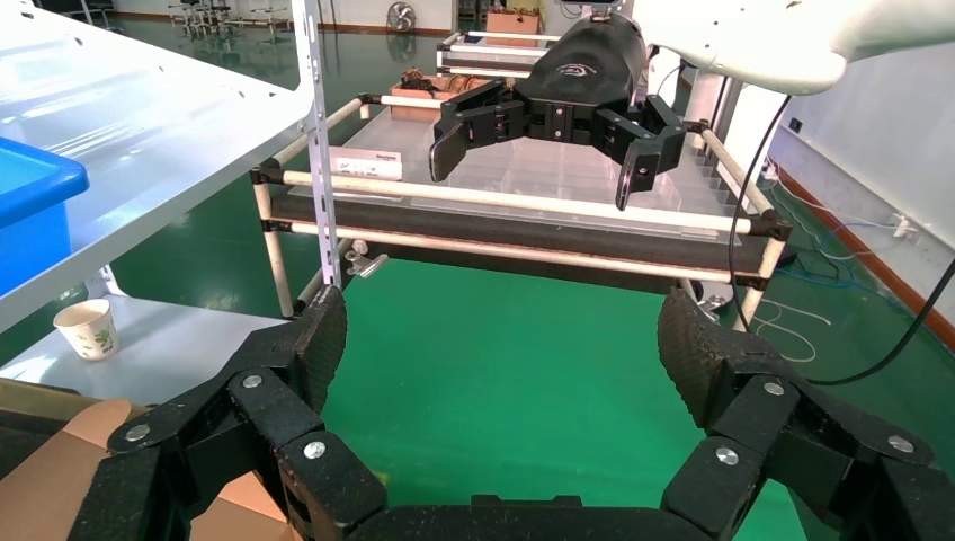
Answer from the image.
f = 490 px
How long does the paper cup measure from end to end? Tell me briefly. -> In the real world, the longest dimension of the paper cup is about 93 mm.
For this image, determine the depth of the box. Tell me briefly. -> The box lies at roughly 402 mm from the camera.
